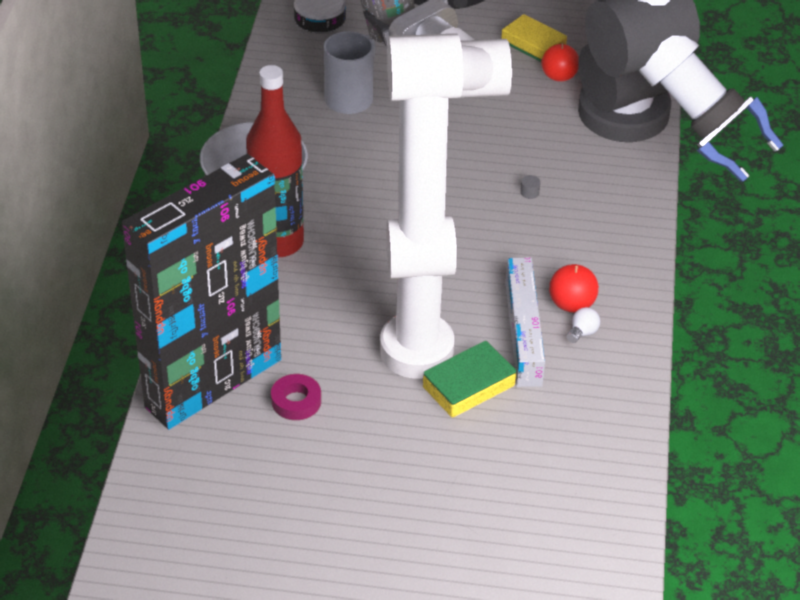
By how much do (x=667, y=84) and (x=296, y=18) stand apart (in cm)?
72.3

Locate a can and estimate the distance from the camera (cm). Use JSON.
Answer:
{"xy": [319, 15], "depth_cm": 288.7}

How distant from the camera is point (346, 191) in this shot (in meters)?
2.637

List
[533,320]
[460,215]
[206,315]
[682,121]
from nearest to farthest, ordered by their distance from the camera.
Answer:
1. [206,315]
2. [533,320]
3. [460,215]
4. [682,121]

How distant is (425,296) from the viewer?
2.291 metres

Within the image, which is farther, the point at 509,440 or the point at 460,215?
the point at 460,215

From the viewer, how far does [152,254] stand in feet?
6.835

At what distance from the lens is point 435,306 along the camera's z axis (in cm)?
231.6

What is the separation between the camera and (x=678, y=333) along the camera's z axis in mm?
3363

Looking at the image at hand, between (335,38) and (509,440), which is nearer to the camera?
(509,440)

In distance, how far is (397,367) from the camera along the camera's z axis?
2.364 m

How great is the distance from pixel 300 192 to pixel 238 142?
24.5 cm

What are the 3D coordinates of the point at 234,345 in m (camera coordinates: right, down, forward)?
(-0.213, 0.059, 2.298)

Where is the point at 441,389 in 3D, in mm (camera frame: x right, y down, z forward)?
(54, 116, 2319)

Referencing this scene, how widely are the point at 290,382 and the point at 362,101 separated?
59.6 centimetres

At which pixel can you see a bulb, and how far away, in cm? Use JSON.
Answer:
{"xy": [583, 324], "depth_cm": 240.9}

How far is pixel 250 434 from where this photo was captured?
229.8 centimetres

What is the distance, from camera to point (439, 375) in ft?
7.665

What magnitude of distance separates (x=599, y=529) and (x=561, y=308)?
0.369 meters
